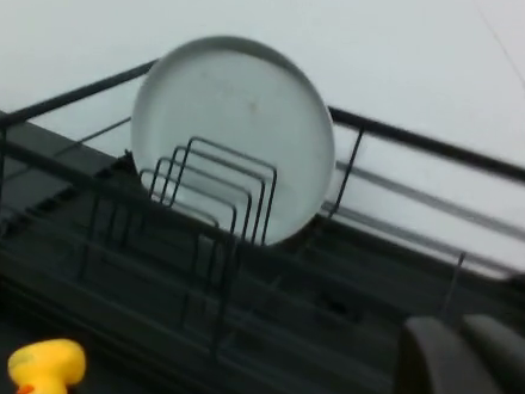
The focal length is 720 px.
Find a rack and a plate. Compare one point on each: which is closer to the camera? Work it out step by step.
Rack: pixel (276, 338), depth ≈ 54.9 cm
Plate: pixel (233, 142), depth ≈ 64.3 cm
Compare the depths: 54.9 < 64.3
Closer to the camera: rack
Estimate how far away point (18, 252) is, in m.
0.574
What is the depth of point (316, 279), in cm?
42.0
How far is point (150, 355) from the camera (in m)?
0.501
